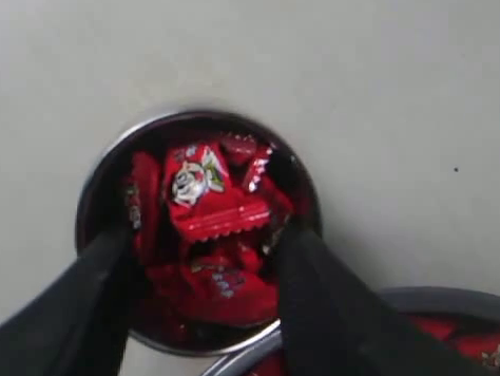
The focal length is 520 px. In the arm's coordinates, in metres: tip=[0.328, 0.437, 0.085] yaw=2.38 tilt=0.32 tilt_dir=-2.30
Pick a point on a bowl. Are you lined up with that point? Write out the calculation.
Bowl: at (100, 205)
Where the gripper would land: (208, 237)
Offset right in the picture ≈ -0.030 m
Offset up in the picture ≈ 0.008 m
Picture right, in the arm's axes = (cos(yaw), sin(yaw)) = (cos(2.38), sin(2.38)) = (-0.724, 0.690)
Picture up, in the arm's axes = (-sin(yaw), cos(yaw)) = (-0.690, -0.724)
Move = offset right · picture right + offset up · picture up = -0.030 · (-0.724, 0.690) + 0.008 · (-0.690, -0.724) = (0.016, -0.026) m
Target = tip + move = (0.328, 0.437) + (0.016, -0.026) = (0.344, 0.411) m
Distance to move = √(0.016² + (-0.026)²) = 0.031 m
Lined up (within 0.02 m)? 0.031 ≥ 0.02, so no
